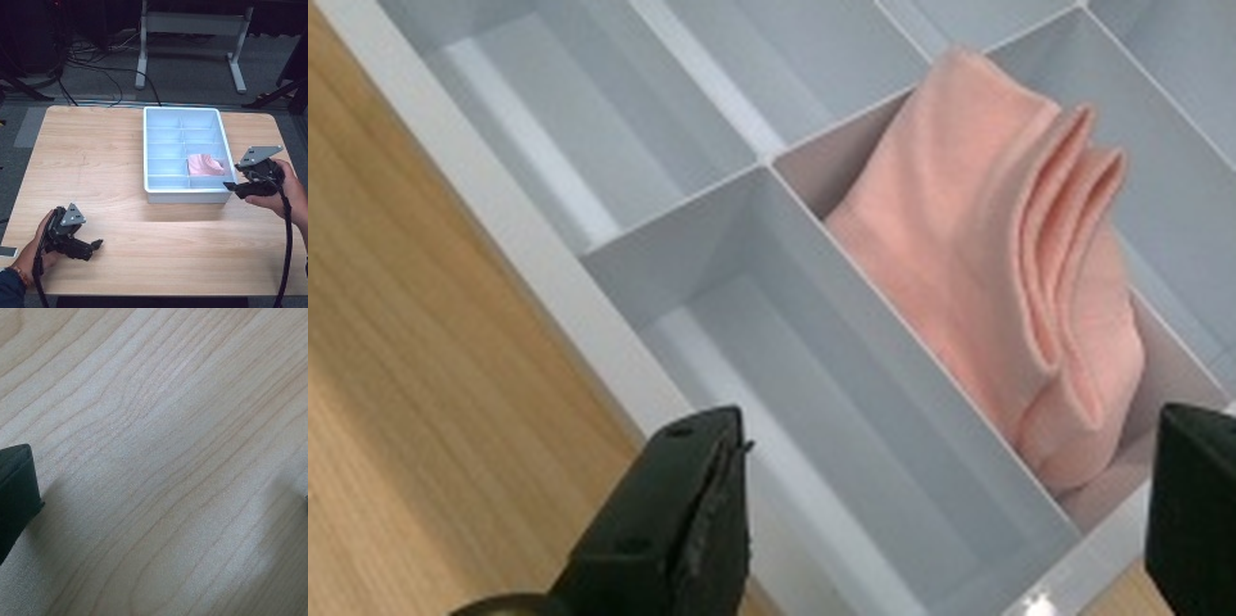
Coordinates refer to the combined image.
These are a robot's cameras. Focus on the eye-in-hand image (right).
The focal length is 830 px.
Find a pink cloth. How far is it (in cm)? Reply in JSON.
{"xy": [1017, 275], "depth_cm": 18.3}
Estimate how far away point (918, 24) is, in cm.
30.1
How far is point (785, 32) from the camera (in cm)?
27.1
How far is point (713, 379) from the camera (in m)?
0.23
